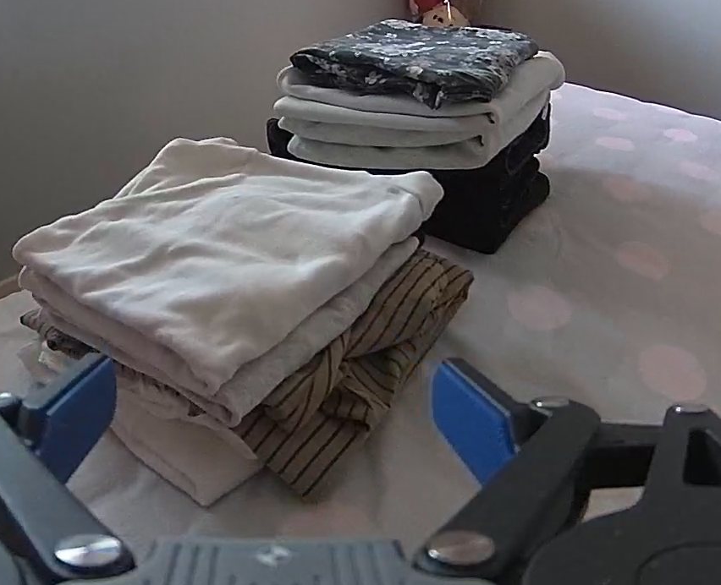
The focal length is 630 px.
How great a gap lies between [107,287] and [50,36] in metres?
1.125

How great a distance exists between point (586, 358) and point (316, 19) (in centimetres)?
165.0

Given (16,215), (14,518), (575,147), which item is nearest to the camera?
(14,518)

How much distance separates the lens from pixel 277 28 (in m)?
1.775

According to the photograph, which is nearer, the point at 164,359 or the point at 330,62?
the point at 164,359

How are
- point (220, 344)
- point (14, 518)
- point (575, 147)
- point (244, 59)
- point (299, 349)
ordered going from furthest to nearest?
1. point (244, 59)
2. point (575, 147)
3. point (299, 349)
4. point (220, 344)
5. point (14, 518)

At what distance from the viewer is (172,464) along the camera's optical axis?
1.407 ft

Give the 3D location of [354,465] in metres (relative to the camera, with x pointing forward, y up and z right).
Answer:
(0.475, -0.133, -0.003)

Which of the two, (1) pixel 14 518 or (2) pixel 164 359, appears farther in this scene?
(2) pixel 164 359

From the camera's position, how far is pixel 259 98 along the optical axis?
1.828 meters

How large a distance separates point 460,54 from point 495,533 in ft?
2.195

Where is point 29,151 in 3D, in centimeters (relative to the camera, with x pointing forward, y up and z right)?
(130.9, 31.8, -77.0)

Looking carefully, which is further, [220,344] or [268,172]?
[268,172]

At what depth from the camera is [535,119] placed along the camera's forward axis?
2.569 feet

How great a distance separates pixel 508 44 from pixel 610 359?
0.388m

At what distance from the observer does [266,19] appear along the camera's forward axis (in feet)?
5.681

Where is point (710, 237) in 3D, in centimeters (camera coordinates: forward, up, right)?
(75.9, 6.0, 47.4)

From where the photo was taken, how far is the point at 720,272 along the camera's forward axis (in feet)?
2.250

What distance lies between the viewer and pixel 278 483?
1.506 feet

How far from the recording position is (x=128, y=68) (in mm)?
1436

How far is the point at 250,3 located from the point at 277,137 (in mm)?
1115

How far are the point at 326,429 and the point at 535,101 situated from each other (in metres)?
0.517

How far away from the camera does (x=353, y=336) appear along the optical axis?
47.5 cm
